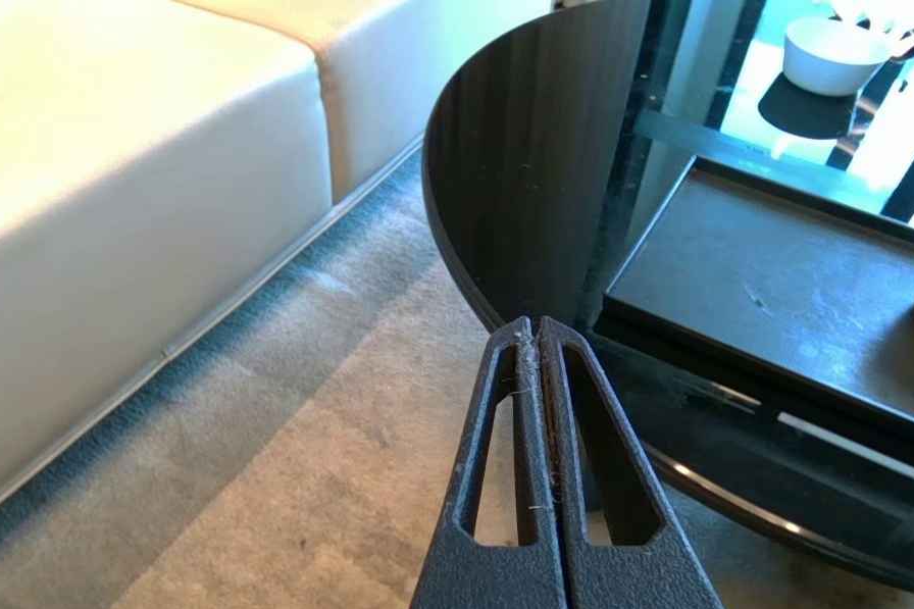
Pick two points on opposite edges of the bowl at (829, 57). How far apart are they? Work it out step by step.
Physical span ≈ 10.9 cm
Edge pixels: (784, 49), (879, 66)
Span in the image = √((879 - 784)² + (66 - 49)²) = 97 px
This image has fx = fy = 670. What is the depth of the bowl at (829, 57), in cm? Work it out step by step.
Depth = focal length · physical span / span in the image = 670 · 10.9 / 97 = 75.3 cm
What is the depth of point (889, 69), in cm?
86.9
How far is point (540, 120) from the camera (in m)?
0.716
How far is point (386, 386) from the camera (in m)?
1.055
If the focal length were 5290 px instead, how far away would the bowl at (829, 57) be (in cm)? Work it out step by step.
Depth = focal length · physical span / span in the image = 5290 · 10.9 / 97 = 594.4 cm
